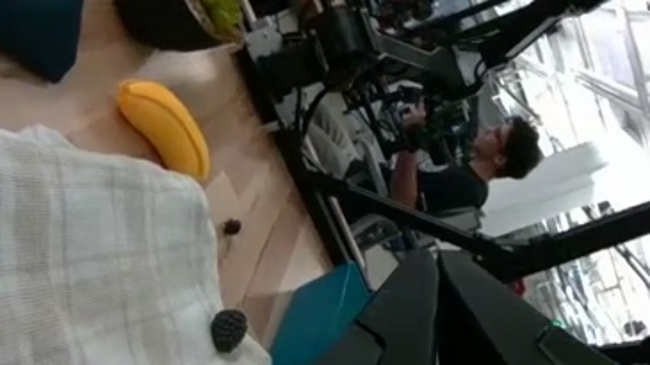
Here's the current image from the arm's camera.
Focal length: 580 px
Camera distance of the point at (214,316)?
about 38.9 cm
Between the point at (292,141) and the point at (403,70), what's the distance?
about 18.1 cm
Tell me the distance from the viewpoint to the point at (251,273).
about 55.0 cm
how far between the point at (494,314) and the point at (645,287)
about 448.8 cm
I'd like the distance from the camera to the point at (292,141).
about 80.4 cm
